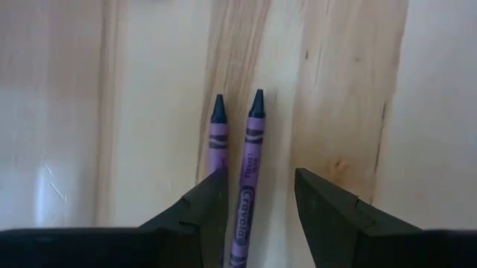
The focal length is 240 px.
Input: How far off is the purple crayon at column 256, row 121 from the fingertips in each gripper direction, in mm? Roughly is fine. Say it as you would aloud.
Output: Left: three millimetres, up: twenty-four millimetres and forward: ten millimetres
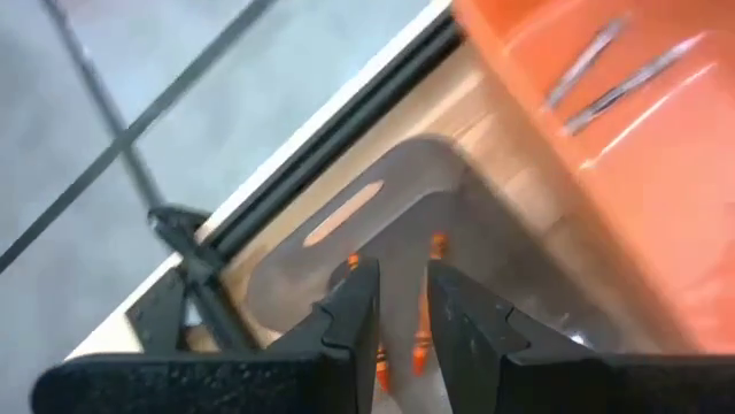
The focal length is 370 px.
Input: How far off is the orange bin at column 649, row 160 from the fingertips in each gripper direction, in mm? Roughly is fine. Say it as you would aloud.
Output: Right: one hundred fifty-five millimetres, up: nine millimetres and forward: one hundred twenty millimetres
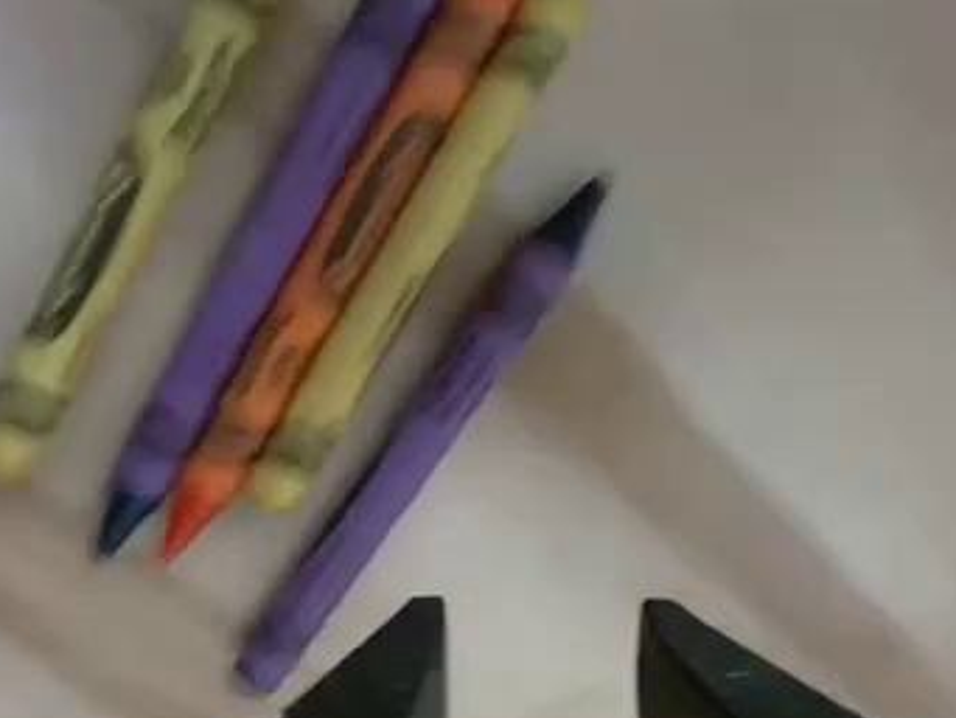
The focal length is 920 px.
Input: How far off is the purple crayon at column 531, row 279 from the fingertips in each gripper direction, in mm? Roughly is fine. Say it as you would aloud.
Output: Left: three millimetres, up: thirty-nine millimetres and forward: thirty-six millimetres
